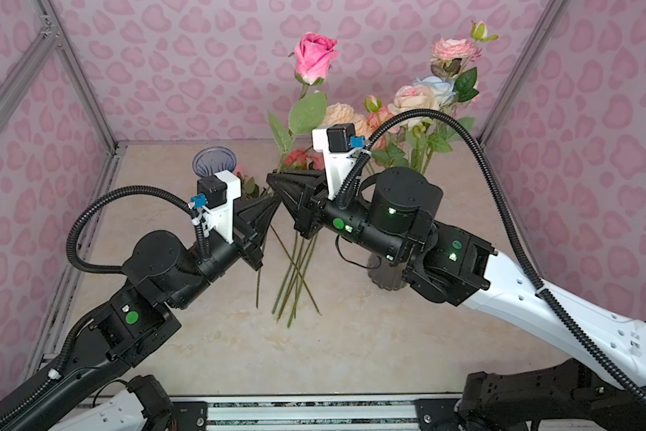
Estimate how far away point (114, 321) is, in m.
0.478
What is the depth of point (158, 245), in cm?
45.2
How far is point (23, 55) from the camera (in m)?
0.865
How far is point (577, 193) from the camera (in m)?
0.906
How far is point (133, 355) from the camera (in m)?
0.471
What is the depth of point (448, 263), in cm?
43.9
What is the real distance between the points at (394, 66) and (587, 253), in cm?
63.7
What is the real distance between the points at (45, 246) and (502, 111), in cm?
129.8
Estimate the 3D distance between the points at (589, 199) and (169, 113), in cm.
109.6
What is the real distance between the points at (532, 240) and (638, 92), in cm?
45.3
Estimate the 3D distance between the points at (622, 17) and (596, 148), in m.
0.264
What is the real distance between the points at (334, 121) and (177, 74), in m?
0.597
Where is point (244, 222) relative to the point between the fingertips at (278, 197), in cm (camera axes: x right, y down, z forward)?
-4.6, 3.0, -5.8
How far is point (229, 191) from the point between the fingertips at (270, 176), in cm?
9.6
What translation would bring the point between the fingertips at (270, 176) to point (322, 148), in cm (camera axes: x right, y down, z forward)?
6.5, -3.5, -8.0
